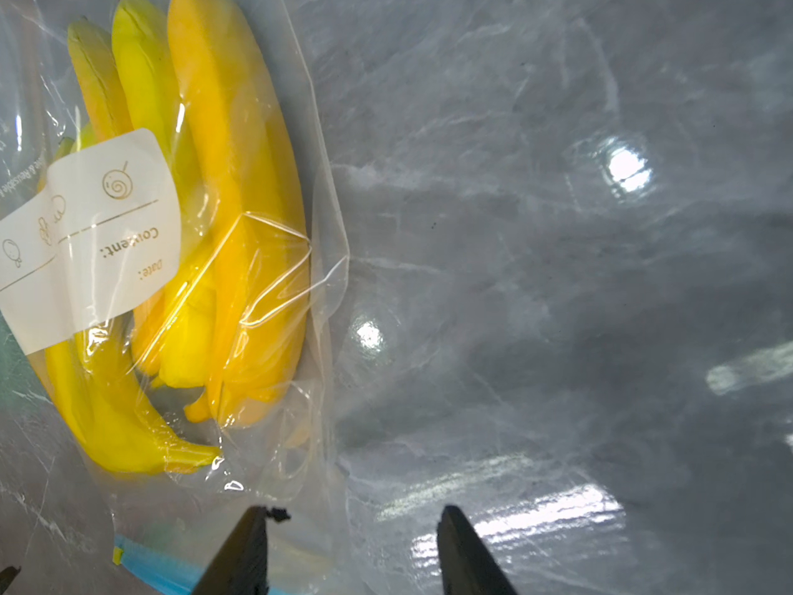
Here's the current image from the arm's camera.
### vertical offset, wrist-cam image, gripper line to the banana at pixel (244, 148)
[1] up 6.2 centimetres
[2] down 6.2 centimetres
[1]

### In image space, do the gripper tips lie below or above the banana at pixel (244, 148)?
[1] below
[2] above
[1]

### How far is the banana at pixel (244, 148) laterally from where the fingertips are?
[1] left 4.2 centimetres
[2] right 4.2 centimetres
[1]

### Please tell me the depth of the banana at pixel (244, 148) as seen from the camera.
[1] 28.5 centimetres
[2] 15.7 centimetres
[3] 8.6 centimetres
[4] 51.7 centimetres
[2]

